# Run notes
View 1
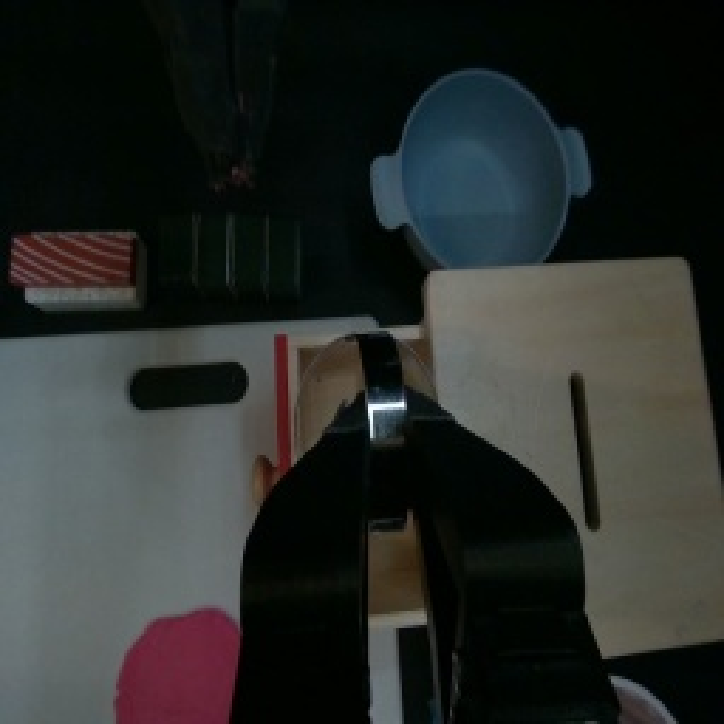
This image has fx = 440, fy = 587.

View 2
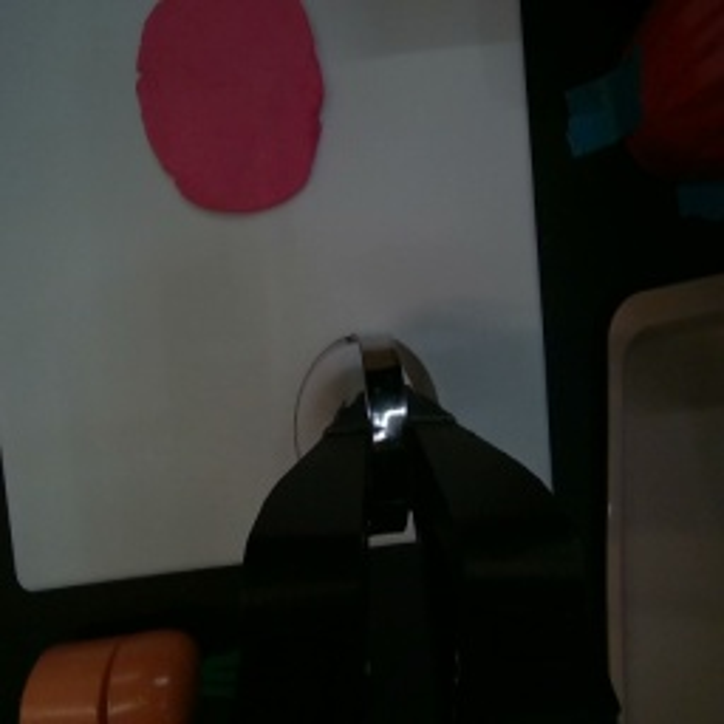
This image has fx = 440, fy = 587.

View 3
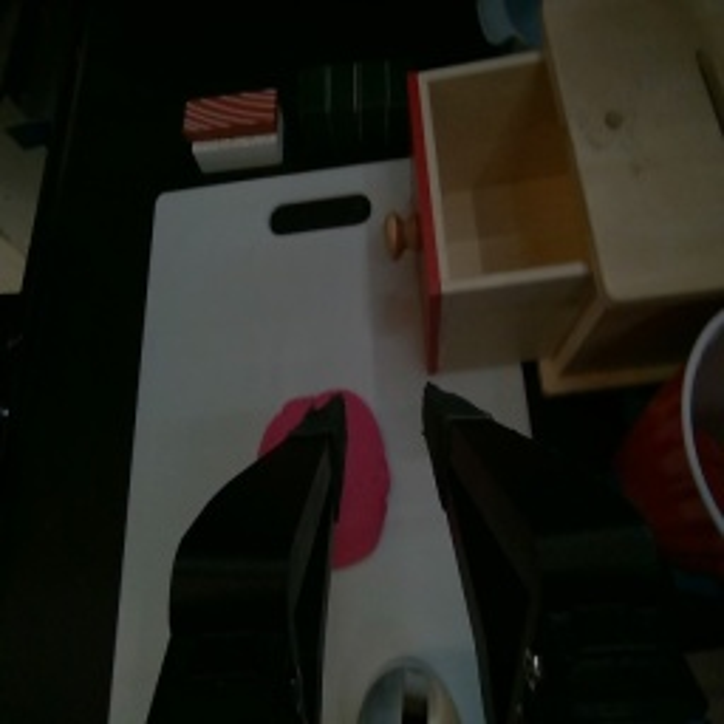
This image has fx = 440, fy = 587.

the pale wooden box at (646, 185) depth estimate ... 8.7 in
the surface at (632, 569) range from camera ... 2.8 in
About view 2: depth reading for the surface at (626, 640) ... 9.6 in
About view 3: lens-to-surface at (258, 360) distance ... 12.7 in
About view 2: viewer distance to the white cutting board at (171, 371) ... 8.5 in
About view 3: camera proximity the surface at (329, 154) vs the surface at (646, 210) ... the surface at (646, 210)
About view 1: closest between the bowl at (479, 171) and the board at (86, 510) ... the board
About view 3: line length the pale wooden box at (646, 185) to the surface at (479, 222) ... 4.9 in
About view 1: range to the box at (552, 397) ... 9.2 in
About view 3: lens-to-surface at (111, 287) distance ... 13.8 in
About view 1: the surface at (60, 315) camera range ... 12.3 in
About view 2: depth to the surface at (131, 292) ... 8.4 in
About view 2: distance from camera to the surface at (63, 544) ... 8.8 in
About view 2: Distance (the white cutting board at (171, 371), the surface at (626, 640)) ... 10.6 in
